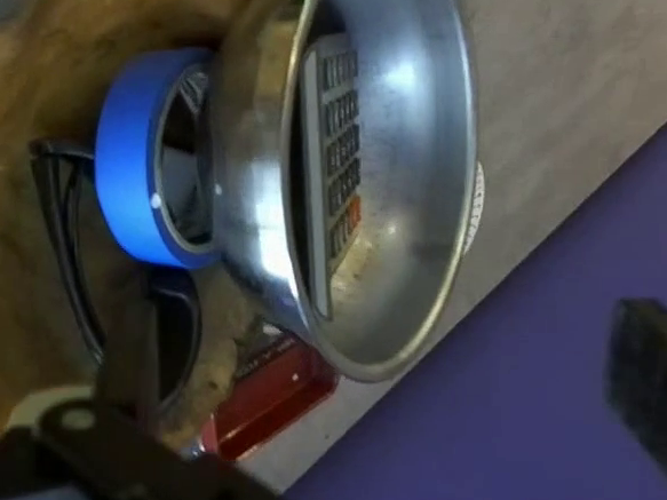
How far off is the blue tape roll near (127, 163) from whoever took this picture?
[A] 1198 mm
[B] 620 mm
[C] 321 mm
[C] 321 mm
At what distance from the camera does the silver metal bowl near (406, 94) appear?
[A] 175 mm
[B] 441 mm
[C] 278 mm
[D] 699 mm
[B] 441 mm
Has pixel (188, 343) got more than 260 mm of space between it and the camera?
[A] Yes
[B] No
[A] Yes
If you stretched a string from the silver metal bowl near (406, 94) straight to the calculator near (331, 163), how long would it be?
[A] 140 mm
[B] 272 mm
[A] 140 mm
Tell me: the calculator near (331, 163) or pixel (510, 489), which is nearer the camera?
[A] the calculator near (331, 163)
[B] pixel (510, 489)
[A] the calculator near (331, 163)
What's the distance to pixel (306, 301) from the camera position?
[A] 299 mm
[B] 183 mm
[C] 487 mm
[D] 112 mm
[A] 299 mm
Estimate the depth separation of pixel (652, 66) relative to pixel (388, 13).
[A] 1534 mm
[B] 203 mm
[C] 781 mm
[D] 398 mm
[D] 398 mm
